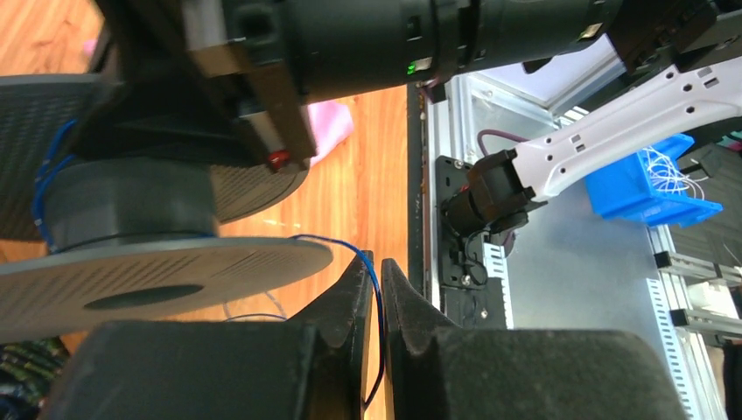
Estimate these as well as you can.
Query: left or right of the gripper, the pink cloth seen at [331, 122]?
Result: left
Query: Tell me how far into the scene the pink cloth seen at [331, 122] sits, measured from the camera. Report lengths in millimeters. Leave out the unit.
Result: 490
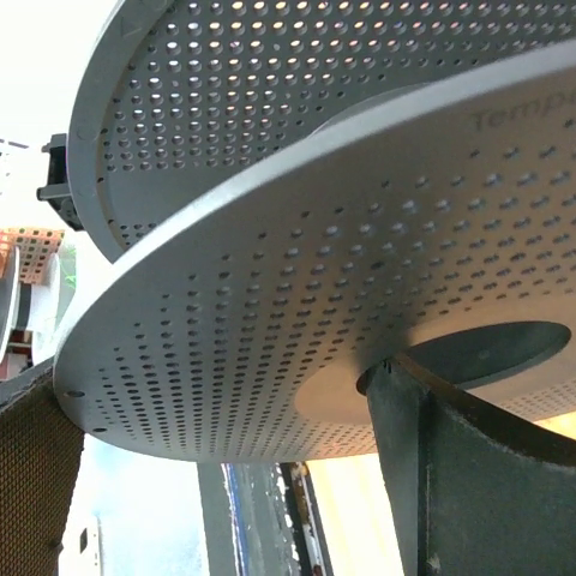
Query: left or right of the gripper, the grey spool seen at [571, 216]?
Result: right
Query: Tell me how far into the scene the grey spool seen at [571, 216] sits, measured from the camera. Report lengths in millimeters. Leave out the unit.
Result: 76
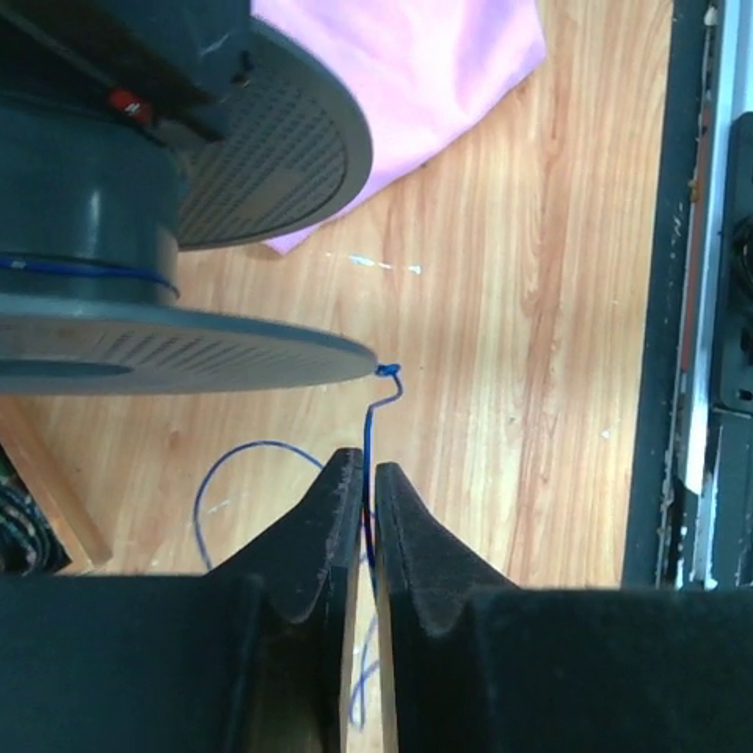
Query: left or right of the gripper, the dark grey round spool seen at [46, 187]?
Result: left
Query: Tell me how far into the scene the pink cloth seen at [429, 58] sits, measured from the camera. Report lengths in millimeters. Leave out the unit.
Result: 393
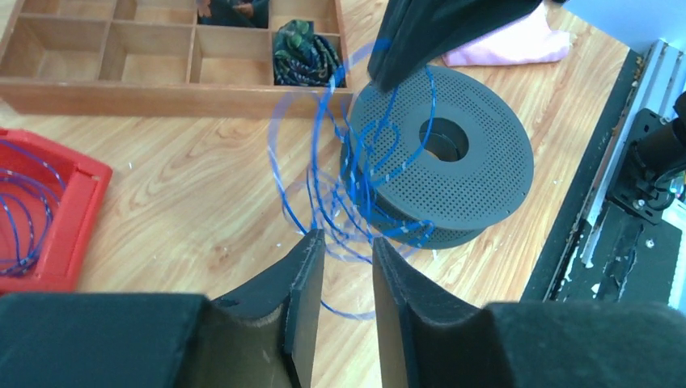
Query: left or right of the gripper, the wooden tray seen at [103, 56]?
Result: left
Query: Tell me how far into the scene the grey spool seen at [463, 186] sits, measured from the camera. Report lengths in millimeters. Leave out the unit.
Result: 338
